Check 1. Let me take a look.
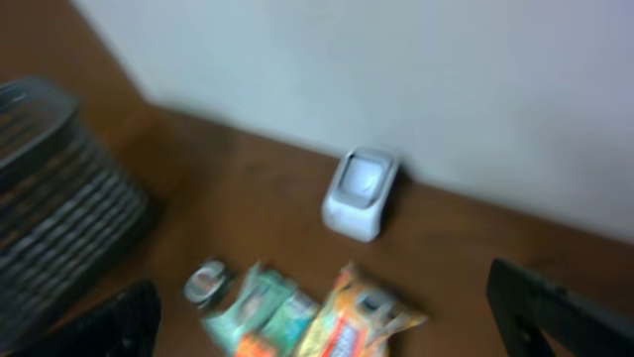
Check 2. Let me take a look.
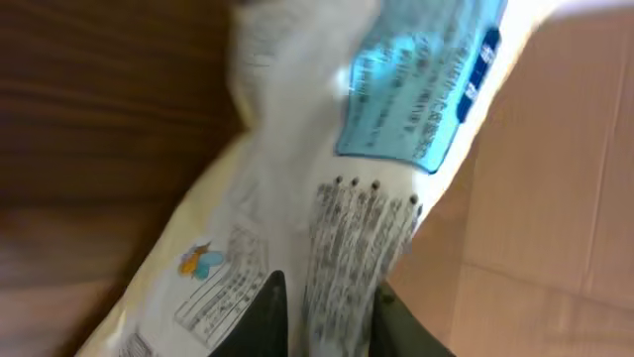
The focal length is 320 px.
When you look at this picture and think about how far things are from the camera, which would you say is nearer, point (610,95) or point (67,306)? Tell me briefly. Point (67,306), it seems.
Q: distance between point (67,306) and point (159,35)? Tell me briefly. About 11.3cm.
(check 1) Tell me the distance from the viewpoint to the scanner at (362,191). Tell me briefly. Somewhere near 50.6cm.
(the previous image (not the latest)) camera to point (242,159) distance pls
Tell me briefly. Around 72.1cm.
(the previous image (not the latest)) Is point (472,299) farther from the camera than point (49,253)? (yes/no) No.
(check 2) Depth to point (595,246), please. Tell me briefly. 45.3cm or so.
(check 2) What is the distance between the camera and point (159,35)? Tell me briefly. Somewhere near 13.4cm.
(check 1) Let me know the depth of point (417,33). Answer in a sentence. I'd estimate 37.7cm.
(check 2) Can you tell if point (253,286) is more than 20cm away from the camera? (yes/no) No.
